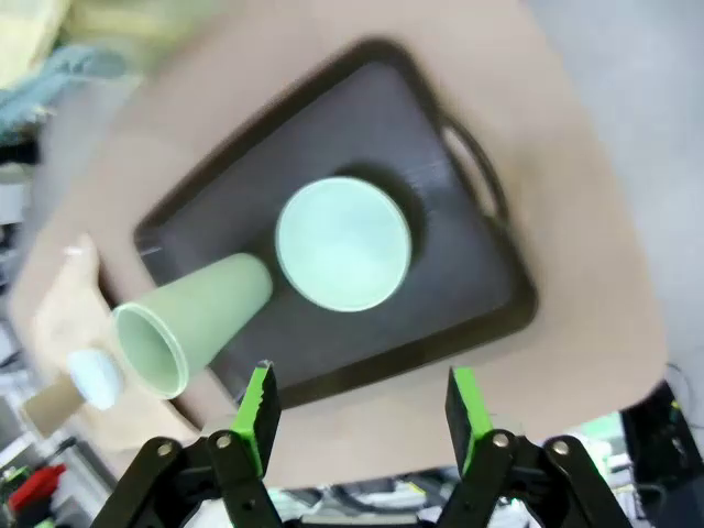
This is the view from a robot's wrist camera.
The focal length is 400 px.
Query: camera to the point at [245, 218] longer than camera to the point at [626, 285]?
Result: Yes.
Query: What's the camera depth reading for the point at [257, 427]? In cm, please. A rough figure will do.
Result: 11 cm, roughly.
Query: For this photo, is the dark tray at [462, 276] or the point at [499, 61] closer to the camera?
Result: The point at [499, 61].
